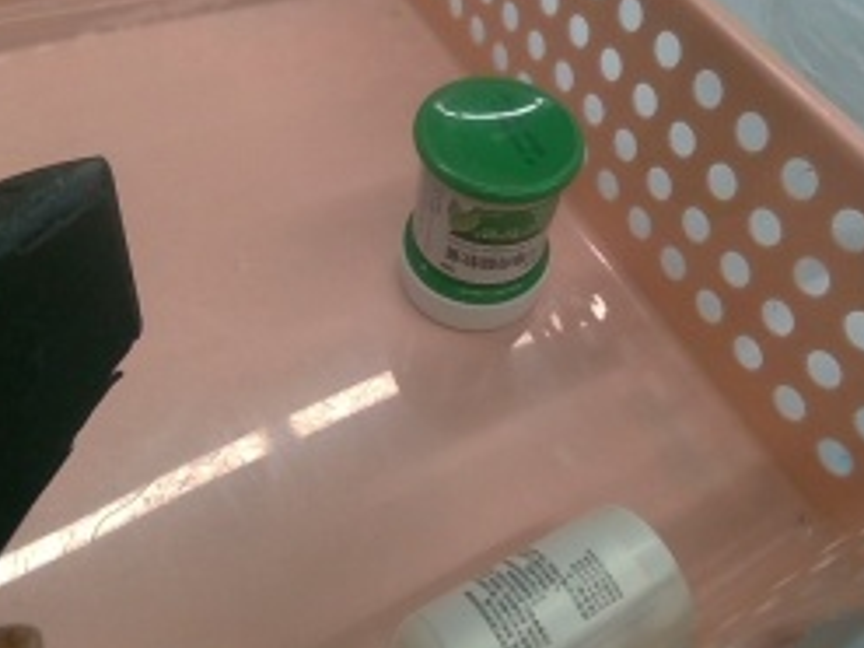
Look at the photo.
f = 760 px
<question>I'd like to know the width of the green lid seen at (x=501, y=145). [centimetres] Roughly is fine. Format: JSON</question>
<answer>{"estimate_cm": 4}</answer>
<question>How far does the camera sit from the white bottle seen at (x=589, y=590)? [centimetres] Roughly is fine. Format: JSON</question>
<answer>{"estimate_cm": 14}</answer>
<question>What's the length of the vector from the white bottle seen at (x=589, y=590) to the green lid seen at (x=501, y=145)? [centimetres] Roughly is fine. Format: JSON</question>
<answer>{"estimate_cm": 9}</answer>
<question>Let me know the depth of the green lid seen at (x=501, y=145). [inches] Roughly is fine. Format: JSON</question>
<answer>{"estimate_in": 7}</answer>
